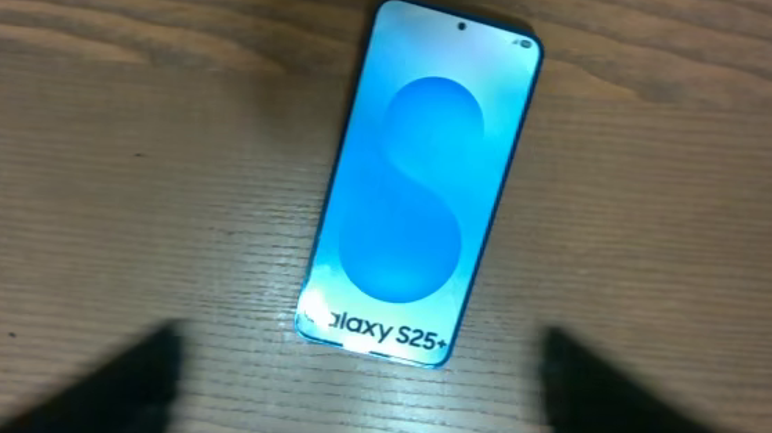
> I'm aiming for the phone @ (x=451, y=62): left or right from here?
Right
> How far ahead of the fingertips, in the direction they point, is the phone? No need to be exact.
12 cm
